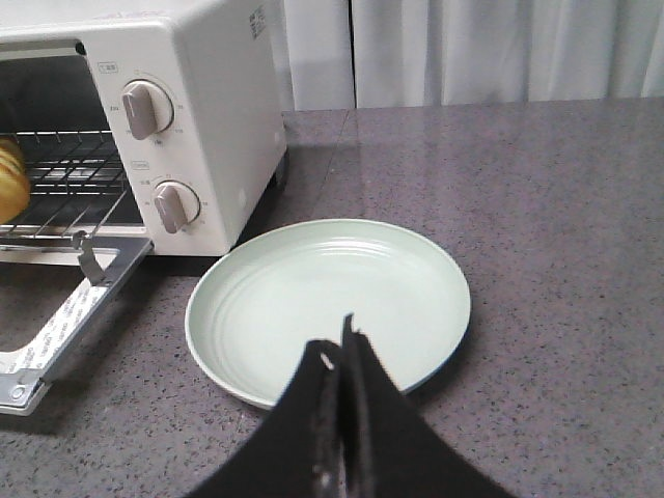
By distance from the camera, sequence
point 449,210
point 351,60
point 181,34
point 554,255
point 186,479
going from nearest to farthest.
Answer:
point 186,479, point 181,34, point 554,255, point 449,210, point 351,60

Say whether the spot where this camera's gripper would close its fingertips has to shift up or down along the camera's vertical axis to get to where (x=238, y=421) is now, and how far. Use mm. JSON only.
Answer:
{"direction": "down", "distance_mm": 80}

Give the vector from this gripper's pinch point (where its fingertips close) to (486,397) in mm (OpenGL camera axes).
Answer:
(91, -64, -192)

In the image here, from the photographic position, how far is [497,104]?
0.699m

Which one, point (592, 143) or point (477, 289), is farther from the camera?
point (592, 143)

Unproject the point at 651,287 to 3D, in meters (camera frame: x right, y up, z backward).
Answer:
(0.234, -0.037, -0.374)

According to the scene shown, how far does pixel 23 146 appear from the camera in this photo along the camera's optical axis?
1.942 ft

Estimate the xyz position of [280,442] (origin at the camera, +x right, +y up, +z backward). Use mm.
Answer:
(-7, -29, -73)

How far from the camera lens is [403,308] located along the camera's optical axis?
372mm

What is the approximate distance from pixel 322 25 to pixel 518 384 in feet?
1.736

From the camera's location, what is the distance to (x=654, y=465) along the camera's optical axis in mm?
264

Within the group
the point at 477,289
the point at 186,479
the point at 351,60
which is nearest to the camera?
the point at 186,479

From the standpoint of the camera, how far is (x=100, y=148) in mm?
581

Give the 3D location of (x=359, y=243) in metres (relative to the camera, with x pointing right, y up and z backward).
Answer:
(0.026, -0.005, -0.429)

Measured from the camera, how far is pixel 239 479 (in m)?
0.065

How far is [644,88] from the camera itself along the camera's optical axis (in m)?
0.667

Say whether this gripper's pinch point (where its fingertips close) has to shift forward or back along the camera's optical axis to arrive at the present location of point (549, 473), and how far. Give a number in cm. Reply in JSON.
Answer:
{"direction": "forward", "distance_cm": 15.0}

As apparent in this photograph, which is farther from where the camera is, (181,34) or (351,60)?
(351,60)

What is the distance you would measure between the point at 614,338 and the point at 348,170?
324 millimetres

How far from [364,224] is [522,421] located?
197mm

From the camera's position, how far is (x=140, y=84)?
332 millimetres

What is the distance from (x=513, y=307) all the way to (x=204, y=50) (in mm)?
284

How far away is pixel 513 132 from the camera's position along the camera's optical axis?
61.9cm

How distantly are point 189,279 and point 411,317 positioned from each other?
19.1 centimetres

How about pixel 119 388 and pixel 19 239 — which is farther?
pixel 19 239

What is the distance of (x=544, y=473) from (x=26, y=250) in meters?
0.404

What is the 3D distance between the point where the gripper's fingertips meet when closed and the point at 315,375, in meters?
0.025
